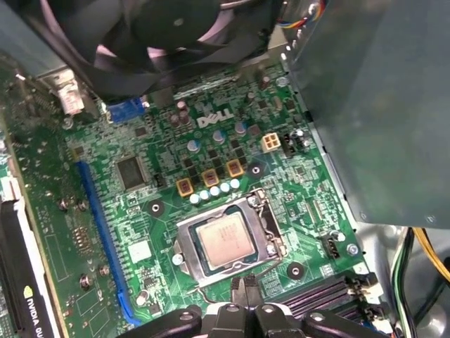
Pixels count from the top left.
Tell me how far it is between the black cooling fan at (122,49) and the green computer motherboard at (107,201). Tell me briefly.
Roughly 10.8 cm.
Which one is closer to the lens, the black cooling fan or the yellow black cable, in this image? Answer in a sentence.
I'd say the black cooling fan.
